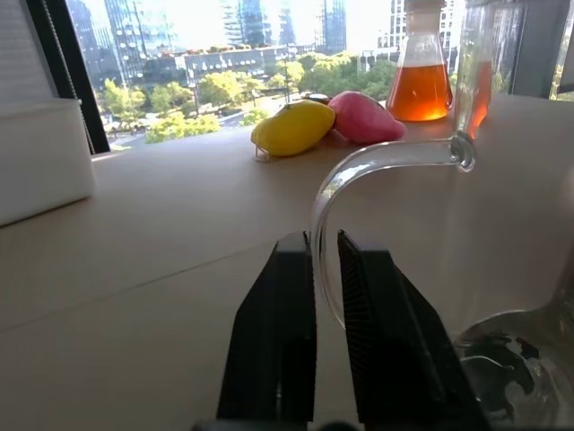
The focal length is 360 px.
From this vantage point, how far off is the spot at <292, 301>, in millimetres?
67 millimetres
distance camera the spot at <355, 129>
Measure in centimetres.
44.1 centimetres
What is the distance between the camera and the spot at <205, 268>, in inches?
9.6 inches
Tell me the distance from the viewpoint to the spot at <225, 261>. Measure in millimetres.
249 millimetres
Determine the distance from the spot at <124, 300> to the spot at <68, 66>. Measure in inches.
27.2 inches
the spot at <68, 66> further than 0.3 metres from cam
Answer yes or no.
yes
